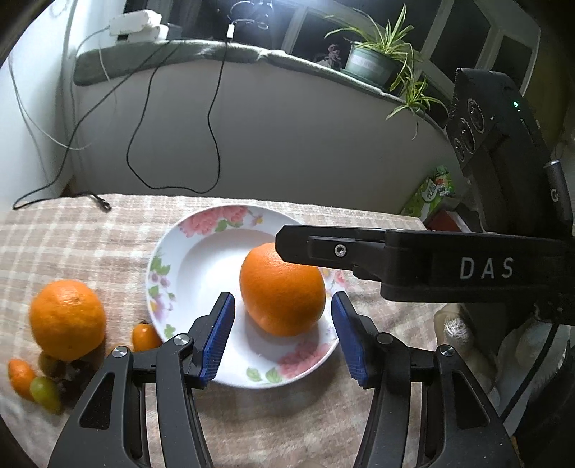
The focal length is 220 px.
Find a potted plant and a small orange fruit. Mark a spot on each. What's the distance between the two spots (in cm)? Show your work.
Potted plant: pixel (382, 61), depth ~ 39.9 cm
Small orange fruit: pixel (284, 296), depth ~ 14.6 cm
Offset in the image plane ~ 57.6 cm
Depth offset = 39.9 - 14.6 = 25.3 cm
Straight-line distance = sqrt(offset in the image plane**2 + depth offset**2) = sqrt(57.6**2 + 25.3**2) = 62.9 cm
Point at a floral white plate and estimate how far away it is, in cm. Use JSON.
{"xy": [196, 260], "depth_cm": 19.7}
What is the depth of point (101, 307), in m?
0.12
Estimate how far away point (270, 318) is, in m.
0.15
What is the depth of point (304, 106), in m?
0.45
